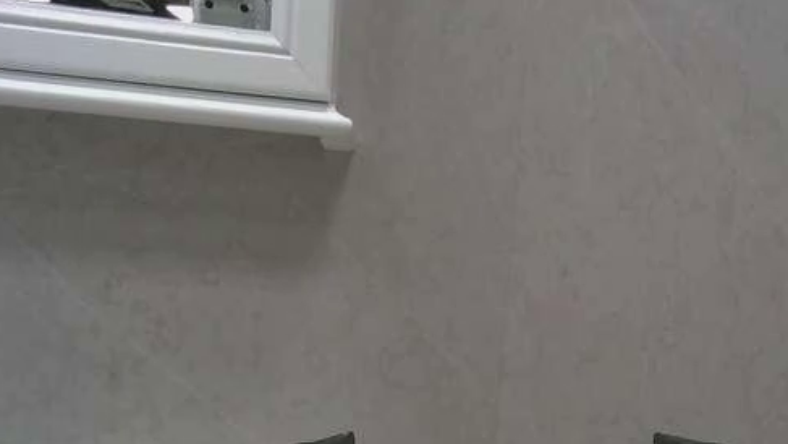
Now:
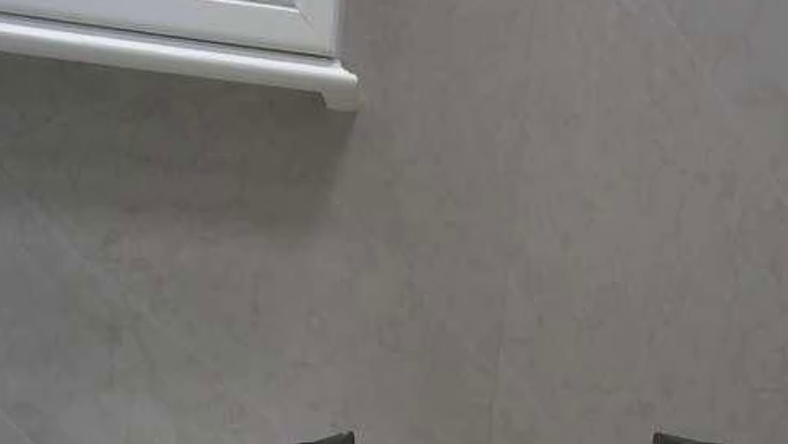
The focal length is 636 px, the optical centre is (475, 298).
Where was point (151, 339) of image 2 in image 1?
[152, 381]
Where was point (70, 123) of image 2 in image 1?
[69, 170]
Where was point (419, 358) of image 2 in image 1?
[421, 394]
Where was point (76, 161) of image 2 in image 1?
[75, 207]
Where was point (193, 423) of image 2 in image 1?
out of view
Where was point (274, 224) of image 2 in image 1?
[272, 264]
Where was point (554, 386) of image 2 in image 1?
[556, 418]
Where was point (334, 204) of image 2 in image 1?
[332, 243]
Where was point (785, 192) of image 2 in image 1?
[783, 218]
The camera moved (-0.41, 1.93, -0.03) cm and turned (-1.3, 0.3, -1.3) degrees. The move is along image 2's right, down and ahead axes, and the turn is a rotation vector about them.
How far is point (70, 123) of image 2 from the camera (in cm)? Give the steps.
In image 1: (69, 170)
Lens distortion: small
With the camera's turn undone = (69, 170) rotated by (1.3, -0.3, 1.3) degrees = (65, 145)
Disparity in y = 145 - 123 = 22 px
Pixels from centre = 145 - 298 = -153 px
Depth = (focal length · move down - pixels from centre · move ahead) / disparity = (636 · 1.93 - (-153) · (-0.03)) / 22 = (1227.48 - 4.59) / 22 = 1222.89 / 22 = 55.6 cm
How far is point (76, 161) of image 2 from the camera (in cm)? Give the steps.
In image 1: (75, 207)
Lens distortion: small
With the camera's turn undone = (75, 207) rotated by (1.3, -0.3, 1.3) degrees = (71, 183)
Disparity in y = 183 - 161 = 22 px
Pixels from centre = 183 - 298 = -115 px
Depth = (focal length · move down - pixels from centre · move ahead) / disparity = (636 · 1.93 - (-115) · (-0.03)) / 22 = (1227.48 - 3.45) / 22 = 1224.03 / 22 = 55.6 cm
